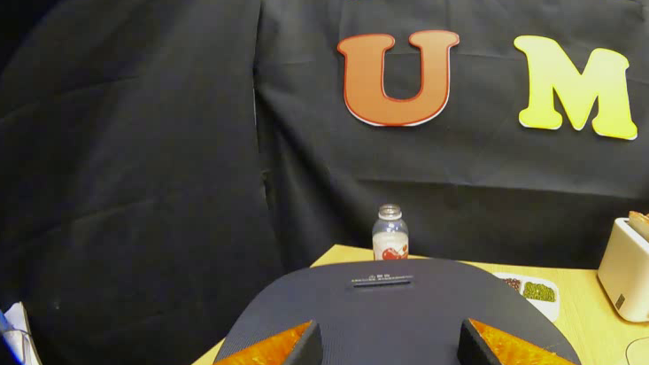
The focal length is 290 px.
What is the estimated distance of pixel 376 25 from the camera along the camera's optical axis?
64.5 centimetres

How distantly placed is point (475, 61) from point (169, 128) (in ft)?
2.49

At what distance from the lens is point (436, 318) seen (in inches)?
6.14

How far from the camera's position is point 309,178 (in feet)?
2.60

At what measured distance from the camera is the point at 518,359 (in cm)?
7.5

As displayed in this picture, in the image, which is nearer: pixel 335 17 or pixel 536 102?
pixel 536 102

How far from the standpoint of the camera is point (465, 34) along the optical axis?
21.40 inches

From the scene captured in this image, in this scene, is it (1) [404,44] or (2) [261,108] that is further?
(2) [261,108]

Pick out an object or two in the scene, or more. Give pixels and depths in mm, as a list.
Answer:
- small bottle (390, 233): 441 mm
- rice cooker (393, 333): 149 mm

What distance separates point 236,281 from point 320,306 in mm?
669

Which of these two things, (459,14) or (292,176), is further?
(292,176)

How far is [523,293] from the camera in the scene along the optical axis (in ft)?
1.22

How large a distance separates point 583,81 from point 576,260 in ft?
1.69

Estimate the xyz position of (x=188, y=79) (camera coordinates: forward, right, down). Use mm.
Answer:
(644, -379, -310)

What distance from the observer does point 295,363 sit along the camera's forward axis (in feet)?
0.33

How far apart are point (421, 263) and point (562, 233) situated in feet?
1.70

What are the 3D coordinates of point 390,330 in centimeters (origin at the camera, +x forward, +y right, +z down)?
(15.2, 3.6, 10.6)

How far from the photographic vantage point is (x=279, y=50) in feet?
2.44
